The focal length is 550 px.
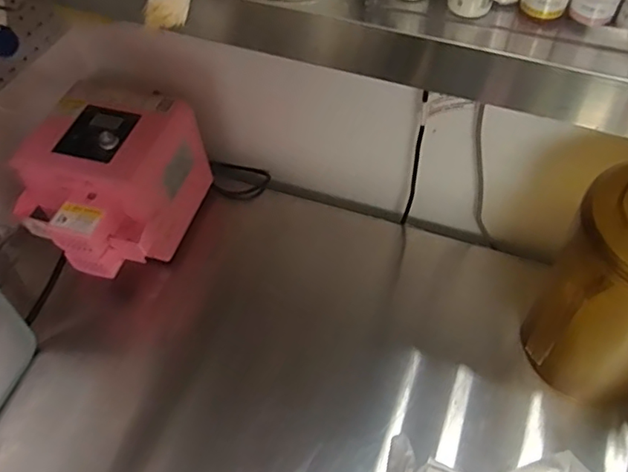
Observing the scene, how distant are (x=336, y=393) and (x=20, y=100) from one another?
2.546 feet

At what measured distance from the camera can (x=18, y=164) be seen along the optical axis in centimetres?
74.3

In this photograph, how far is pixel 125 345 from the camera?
3.327ft

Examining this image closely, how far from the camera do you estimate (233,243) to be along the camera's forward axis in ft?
3.34

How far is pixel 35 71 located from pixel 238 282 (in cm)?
48.7

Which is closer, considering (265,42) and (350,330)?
(265,42)

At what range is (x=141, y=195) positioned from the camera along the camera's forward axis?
0.73 m

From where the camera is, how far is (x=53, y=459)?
37.21 inches

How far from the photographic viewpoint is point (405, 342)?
1.07 m

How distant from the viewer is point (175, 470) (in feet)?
4.06

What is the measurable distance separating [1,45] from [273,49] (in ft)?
1.25

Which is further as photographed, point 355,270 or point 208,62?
point 355,270

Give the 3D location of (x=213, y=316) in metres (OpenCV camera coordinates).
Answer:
(-0.194, 0.154, 1.086)

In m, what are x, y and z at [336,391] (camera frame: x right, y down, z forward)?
(0.047, 0.321, 1.148)

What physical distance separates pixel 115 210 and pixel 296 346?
1.745 feet

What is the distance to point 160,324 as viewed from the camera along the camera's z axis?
1034 millimetres

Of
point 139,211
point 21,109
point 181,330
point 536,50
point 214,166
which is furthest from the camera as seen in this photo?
point 181,330

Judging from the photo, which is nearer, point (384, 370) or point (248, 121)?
point (248, 121)

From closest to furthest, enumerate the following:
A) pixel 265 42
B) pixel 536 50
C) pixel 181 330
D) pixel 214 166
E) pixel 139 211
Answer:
pixel 536 50 < pixel 265 42 < pixel 139 211 < pixel 214 166 < pixel 181 330

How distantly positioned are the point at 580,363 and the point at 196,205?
0.58 meters

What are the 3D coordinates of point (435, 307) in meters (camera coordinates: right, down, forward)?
(0.228, 0.133, 1.032)

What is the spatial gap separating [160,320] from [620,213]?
788 mm

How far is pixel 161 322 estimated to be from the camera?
1.03 meters
